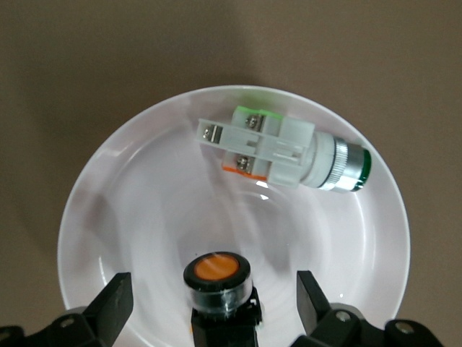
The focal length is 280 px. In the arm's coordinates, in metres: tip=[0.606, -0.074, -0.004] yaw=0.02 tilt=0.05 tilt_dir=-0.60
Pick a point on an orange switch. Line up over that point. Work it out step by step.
Orange switch: pixel (215, 277)
Spot straight below the gripper: (214, 276)
Gap right in the image ~ 0.001 m
Gap up in the image ~ 0.015 m
Image right, in the arm's axes = (cos(yaw), sin(yaw)) = (cos(0.02), sin(0.02)) = (1.000, 0.020)
Image up, in the arm's axes = (-sin(yaw), cos(yaw)) = (-0.020, 1.000)
Move = gap right * image right + gap up * image up = 0.001 * (1.000, 0.020) + 0.015 * (-0.020, 1.000) = (0.001, 0.015) m
Target = tip + move = (0.606, -0.074) + (0.001, 0.015) = (0.607, -0.059) m
Length of the move = sqrt(0.001**2 + 0.015**2) = 0.015 m
Lined up before the move (within 0.02 m)? 0.015 < 0.02, so yes
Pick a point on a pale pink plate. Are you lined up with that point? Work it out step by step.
Pale pink plate: pixel (130, 210)
Spot straight below the gripper: (214, 276)
Gap right in the image ~ -0.045 m
Gap up in the image ~ 0.041 m
Image right, in the arm's axes = (cos(yaw), sin(yaw)) = (cos(0.02), sin(0.02)) = (1.000, 0.020)
Image up, in the arm's axes = (-sin(yaw), cos(yaw)) = (-0.020, 1.000)
Move = gap right * image right + gap up * image up = -0.045 * (1.000, 0.020) + 0.041 * (-0.020, 1.000) = (-0.046, 0.040) m
Target = tip + move = (0.606, -0.074) + (-0.046, 0.040) = (0.560, -0.034) m
Length of the move = sqrt((-0.046)**2 + 0.040**2) = 0.061 m
Lined up (within 0.02 m)? 0.061 >= 0.02, so no
